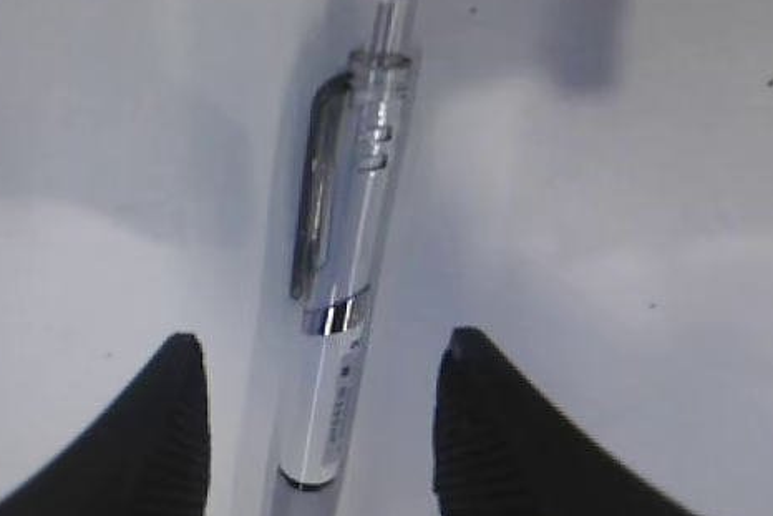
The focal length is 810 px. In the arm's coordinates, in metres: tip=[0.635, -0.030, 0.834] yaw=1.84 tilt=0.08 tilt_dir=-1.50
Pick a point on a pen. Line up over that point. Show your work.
Pen: pixel (359, 116)
Where the gripper would land: (325, 262)
Error right in the image ≈ 0.005 m
Error up in the image ≈ 0.027 m
Image right, in the arm's axes = (cos(yaw), sin(yaw)) = (cos(1.84), sin(1.84)) = (-0.266, 0.964)
Image up, in the arm's axes = (-sin(yaw), cos(yaw)) = (-0.964, -0.266)
Move = error right × image right + error up × image up = 0.005 × (-0.266, 0.964) + 0.027 × (-0.964, -0.266) = (-0.027, -0.002) m
New position = tip + move = (0.635, -0.030) + (-0.027, -0.002) = (0.608, -0.032) m
Distance to move = √((-0.027)² + (-0.002)²) = 0.027 m
Lined up already (within 0.02 m)? 0.027 ≥ 0.02, so no
